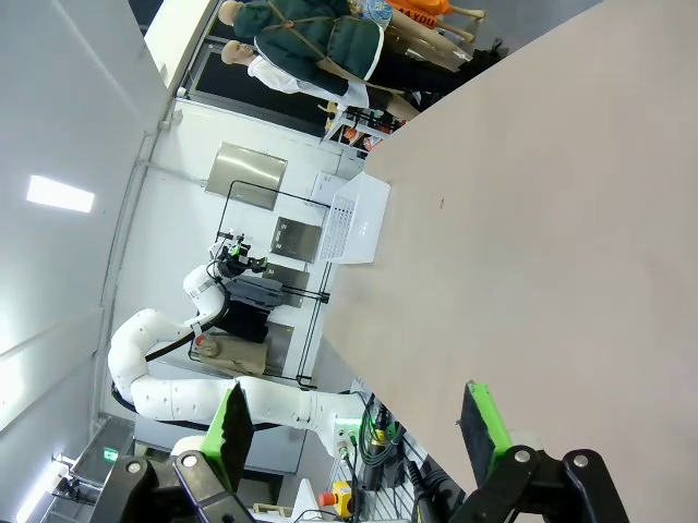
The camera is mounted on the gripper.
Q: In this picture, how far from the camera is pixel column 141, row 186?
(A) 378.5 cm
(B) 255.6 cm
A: (A) 378.5 cm
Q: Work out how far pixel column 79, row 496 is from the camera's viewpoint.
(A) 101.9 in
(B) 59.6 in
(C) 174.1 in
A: (A) 101.9 in
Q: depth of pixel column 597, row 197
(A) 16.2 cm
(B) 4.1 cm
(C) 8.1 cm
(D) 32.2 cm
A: (D) 32.2 cm
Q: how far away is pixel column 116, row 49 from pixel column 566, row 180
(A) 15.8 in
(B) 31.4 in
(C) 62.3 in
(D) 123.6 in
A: (D) 123.6 in
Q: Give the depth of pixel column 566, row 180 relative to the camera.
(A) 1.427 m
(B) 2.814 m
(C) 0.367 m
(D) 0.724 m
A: (C) 0.367 m
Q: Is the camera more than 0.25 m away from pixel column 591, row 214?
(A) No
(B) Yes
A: (B) Yes
